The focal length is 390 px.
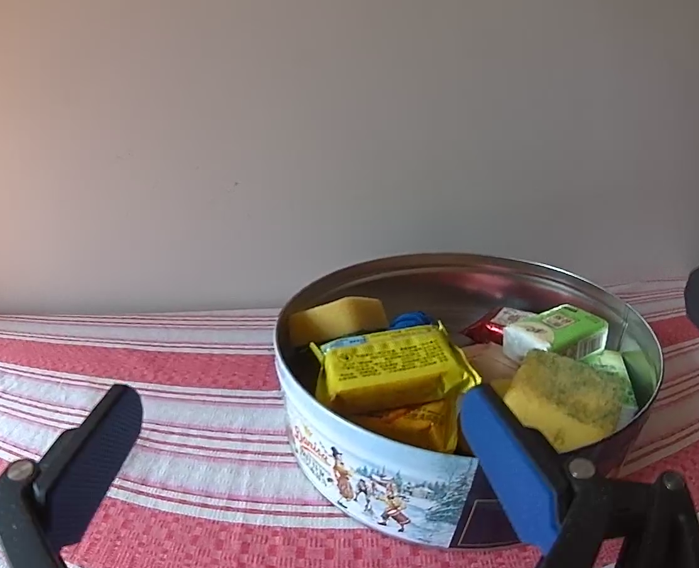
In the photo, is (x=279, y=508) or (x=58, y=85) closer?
(x=279, y=508)

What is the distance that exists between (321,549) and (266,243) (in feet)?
0.993

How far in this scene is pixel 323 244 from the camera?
1.303ft

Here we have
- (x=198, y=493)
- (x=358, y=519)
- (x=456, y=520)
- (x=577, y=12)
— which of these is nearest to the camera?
(x=456, y=520)

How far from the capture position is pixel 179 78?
324 millimetres

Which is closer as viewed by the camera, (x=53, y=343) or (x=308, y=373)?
(x=308, y=373)

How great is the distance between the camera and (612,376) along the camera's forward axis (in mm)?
169

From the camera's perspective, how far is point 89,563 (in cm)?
12.3

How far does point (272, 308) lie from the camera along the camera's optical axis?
412 millimetres

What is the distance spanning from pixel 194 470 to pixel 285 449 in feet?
0.190

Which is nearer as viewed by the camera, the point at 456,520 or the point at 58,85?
the point at 456,520

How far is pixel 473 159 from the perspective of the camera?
37.2cm

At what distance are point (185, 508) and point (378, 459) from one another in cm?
12.0

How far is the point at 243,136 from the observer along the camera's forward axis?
35.2cm

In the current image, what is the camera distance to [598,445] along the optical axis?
0.117 meters

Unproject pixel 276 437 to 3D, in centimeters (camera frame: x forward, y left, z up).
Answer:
(23.1, 4.5, -9.9)

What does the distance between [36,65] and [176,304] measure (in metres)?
0.358

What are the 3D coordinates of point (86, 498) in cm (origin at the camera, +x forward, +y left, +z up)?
(6.1, 5.6, -4.9)

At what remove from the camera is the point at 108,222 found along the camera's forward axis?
0.372 metres

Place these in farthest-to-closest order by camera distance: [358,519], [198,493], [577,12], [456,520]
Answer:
[577,12] → [198,493] → [358,519] → [456,520]

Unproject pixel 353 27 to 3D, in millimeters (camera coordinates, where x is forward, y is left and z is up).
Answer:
(316, -11, 247)

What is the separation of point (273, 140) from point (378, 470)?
1.036 feet

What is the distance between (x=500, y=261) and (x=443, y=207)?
8.9cm
